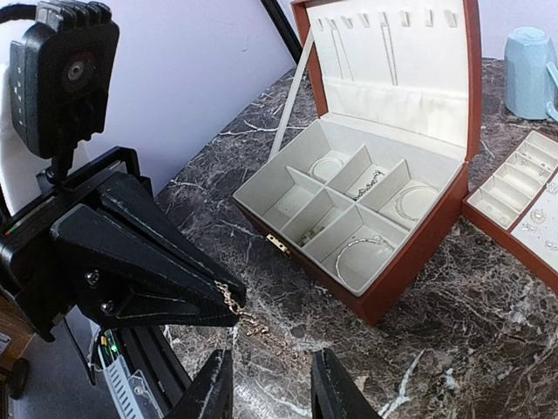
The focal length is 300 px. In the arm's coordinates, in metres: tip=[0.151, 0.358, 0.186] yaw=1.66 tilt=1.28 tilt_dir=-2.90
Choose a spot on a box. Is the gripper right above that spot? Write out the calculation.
Box: at (359, 200)
Where the gripper would land: (367, 407)
Offset right in the image ≈ 0.036 m (measured parallel to the ground, though from here the point appears left of the landing spot)
Offset up in the image ≈ 0.198 m
Image right, in the arm's axes = (cos(yaw), sin(yaw)) = (cos(1.66), sin(1.66)) = (-0.089, 0.996)
Image up, in the arm's axes = (-sin(yaw), cos(yaw)) = (-0.996, -0.089)
Move = offset right * image right + offset up * image up = 0.036 * (-0.089, 0.996) + 0.198 * (-0.996, -0.089) = (-0.200, 0.018) m
Target = tip + move = (0.151, 0.358) + (-0.200, 0.018) = (-0.049, 0.376) m
Length of the move = sqrt((-0.200)^2 + 0.018^2) = 0.201 m
Lined up (within 0.02 m)? 0.201 >= 0.02, so no
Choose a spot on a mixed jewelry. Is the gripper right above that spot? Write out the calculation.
Mixed jewelry: at (398, 204)
Where the gripper would land: (367, 407)
Offset right in the image ≈ 0.076 m
Offset up in the image ≈ 0.202 m
Image right, in the arm's axes = (cos(yaw), sin(yaw)) = (cos(1.66), sin(1.66)) = (-0.089, 0.996)
Image up, in the arm's axes = (-sin(yaw), cos(yaw)) = (-0.996, -0.089)
Move = offset right * image right + offset up * image up = 0.076 * (-0.089, 0.996) + 0.202 * (-0.996, -0.089) = (-0.208, 0.058) m
Target = tip + move = (0.151, 0.358) + (-0.208, 0.058) = (-0.057, 0.416) m
Length of the move = sqrt((-0.208)^2 + 0.058^2) = 0.216 m
Lined up (within 0.02 m)? 0.216 >= 0.02, so no
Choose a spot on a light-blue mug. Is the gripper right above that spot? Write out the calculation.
Light-blue mug: at (521, 100)
Where the gripper would land: (367, 407)
Offset right in the image ≈ 0.304 m
Offset up in the image ≈ 0.273 m
Image right, in the arm's axes = (cos(yaw), sin(yaw)) = (cos(1.66), sin(1.66)) = (-0.089, 0.996)
Image up, in the arm's axes = (-sin(yaw), cos(yaw)) = (-0.996, -0.089)
Move = offset right * image right + offset up * image up = 0.304 * (-0.089, 0.996) + 0.273 * (-0.996, -0.089) = (-0.299, 0.278) m
Target = tip + move = (0.151, 0.358) + (-0.299, 0.278) = (-0.148, 0.636) m
Length of the move = sqrt((-0.299)^2 + 0.278^2) = 0.408 m
Lined up (within 0.02 m)? 0.408 >= 0.02, so no
